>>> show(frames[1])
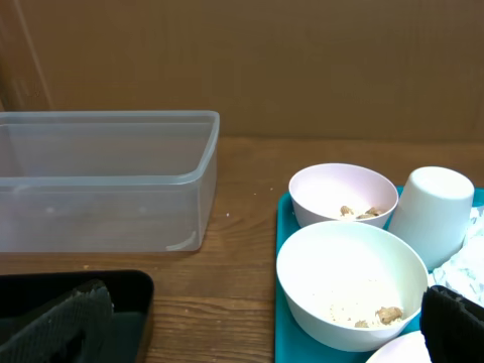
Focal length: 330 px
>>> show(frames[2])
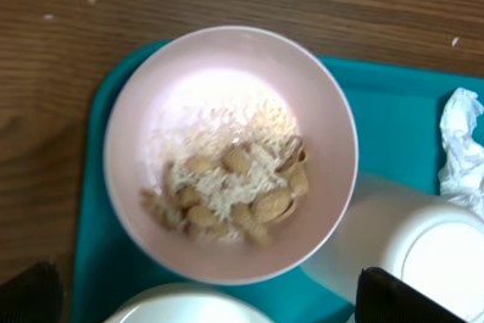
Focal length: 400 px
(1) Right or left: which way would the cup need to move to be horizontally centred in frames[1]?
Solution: Left.
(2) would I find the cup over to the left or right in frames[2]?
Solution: Right.
